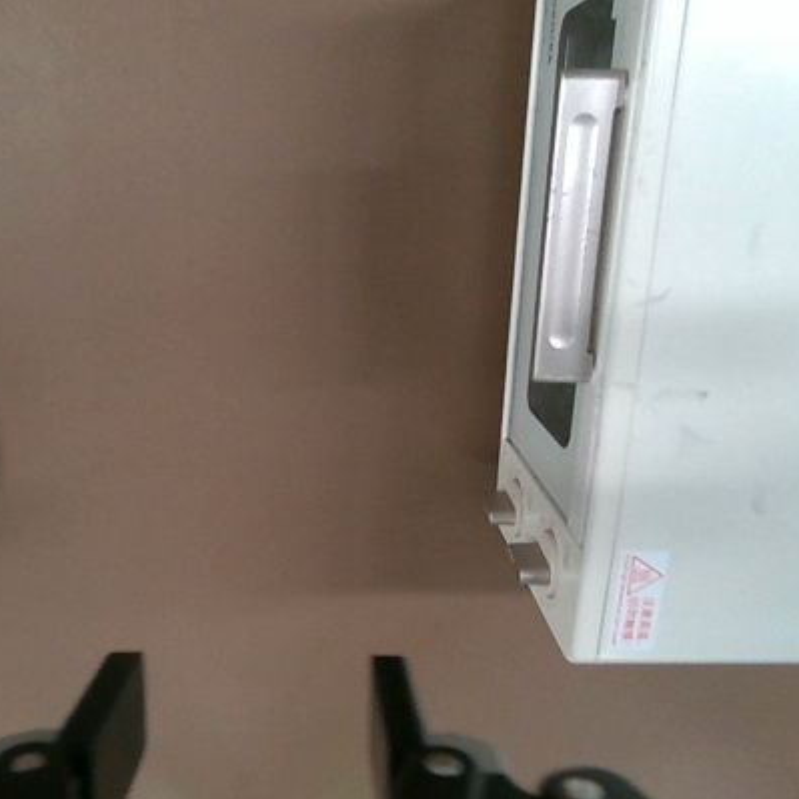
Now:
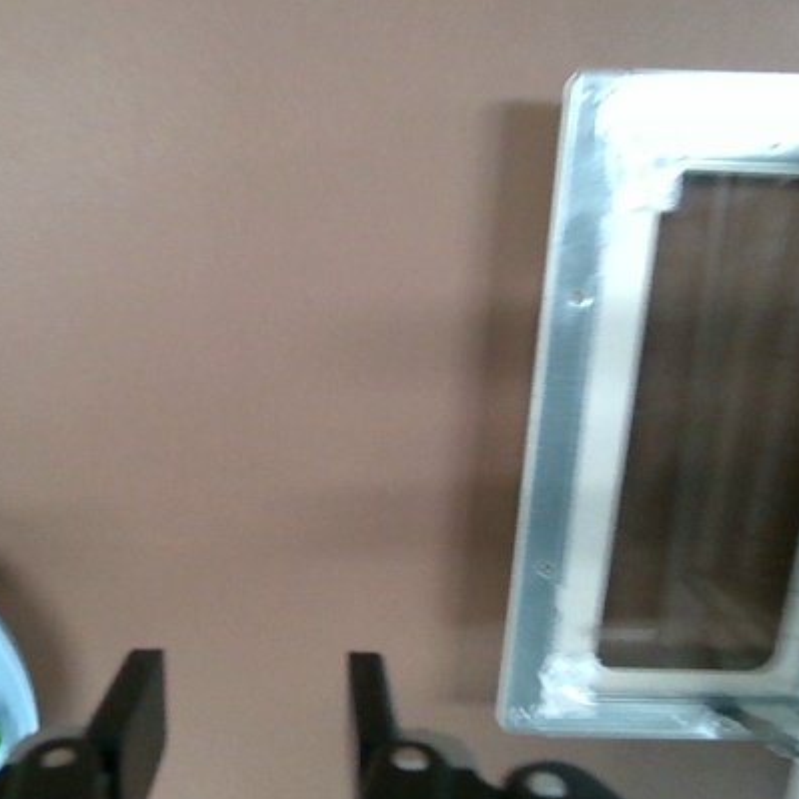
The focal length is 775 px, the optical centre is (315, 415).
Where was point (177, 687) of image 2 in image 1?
[57, 425]
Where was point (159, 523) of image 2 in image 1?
[35, 300]
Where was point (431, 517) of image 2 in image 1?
[228, 294]
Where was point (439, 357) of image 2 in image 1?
[222, 174]
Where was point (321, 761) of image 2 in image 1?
[165, 483]
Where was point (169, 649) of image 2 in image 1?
[49, 395]
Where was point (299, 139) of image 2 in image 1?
[110, 17]
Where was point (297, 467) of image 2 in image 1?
[129, 257]
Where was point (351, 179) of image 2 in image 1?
[148, 45]
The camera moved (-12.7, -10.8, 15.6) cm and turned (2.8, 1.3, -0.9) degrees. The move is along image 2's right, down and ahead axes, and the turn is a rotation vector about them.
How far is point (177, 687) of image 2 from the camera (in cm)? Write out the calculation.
In image 1: (57, 425)
Lens distortion: small
Corrected for the turn = (57, 425) rotated by (-2.8, -1.3, 0.9) degrees = (36, 459)
Disparity in y = 459 - 687 = -228 px
Pixels from centre = 459 - 415 = 44 px
Depth = (focal length · move down - pixels from centre · move ahead) / disparity = (775 · (-10.8) - 44 · 15.6) / (-228) = (-8370 - 686.4) / (-228) = -9056.4 / (-228) = 39.7 cm
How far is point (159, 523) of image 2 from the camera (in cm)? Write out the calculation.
In image 1: (35, 300)
Lens distortion: small
Corrected for the turn = (35, 300) rotated by (-2.8, -1.3, 0.9) degrees = (18, 333)
Disparity in y = 333 - 523 = -190 px
Pixels from centre = 333 - 415 = -82 px
Depth = (focal length · move down - pixels from centre · move ahead) / disparity = (775 · (-10.8) - (-82) · 15.6) / (-190) = (-8370 - (-1279.2)) / (-190) = -7090.8 / (-190) = 37.3 cm
